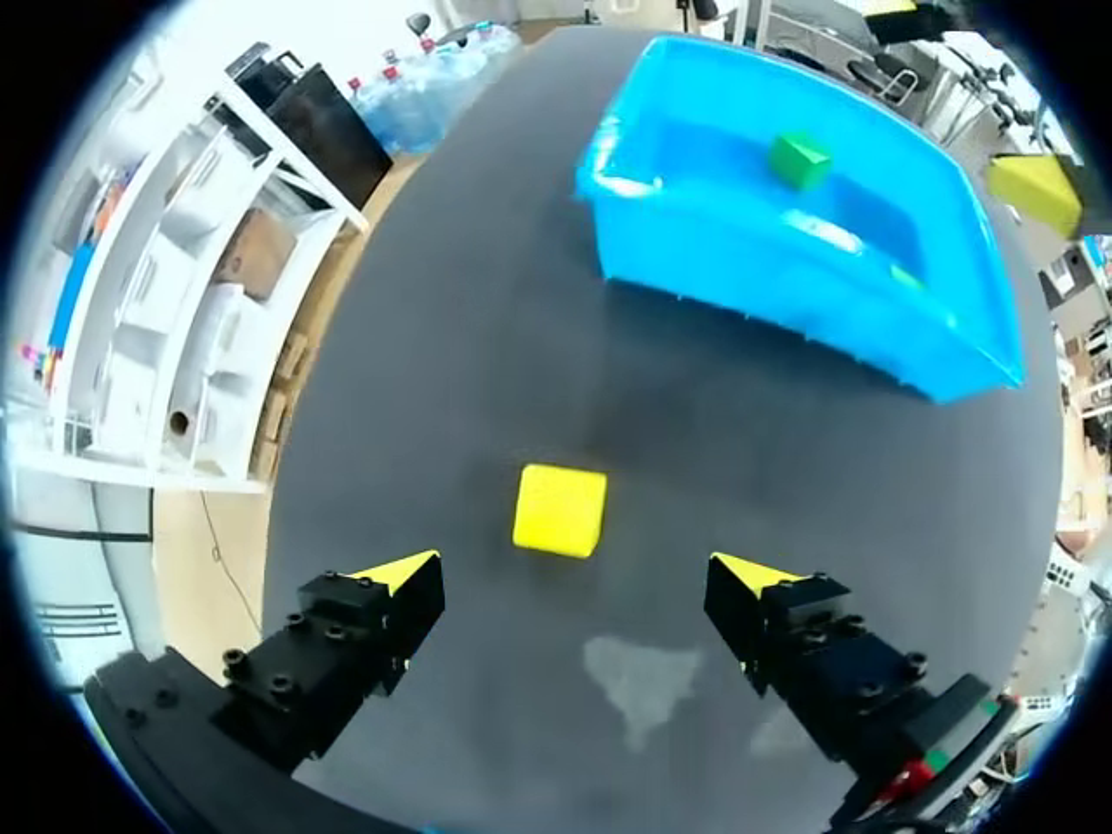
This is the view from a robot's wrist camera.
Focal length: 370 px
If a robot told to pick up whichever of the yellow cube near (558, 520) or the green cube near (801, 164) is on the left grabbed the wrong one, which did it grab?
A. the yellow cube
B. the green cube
B

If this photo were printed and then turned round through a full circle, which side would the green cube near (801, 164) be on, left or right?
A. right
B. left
A

